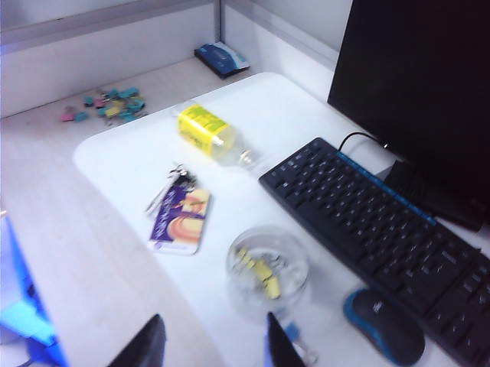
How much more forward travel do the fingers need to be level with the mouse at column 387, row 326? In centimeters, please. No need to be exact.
approximately 19 centimeters
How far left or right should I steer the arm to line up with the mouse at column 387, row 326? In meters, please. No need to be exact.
0.16 meters to the right
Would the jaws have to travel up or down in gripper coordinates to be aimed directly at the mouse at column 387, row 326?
down
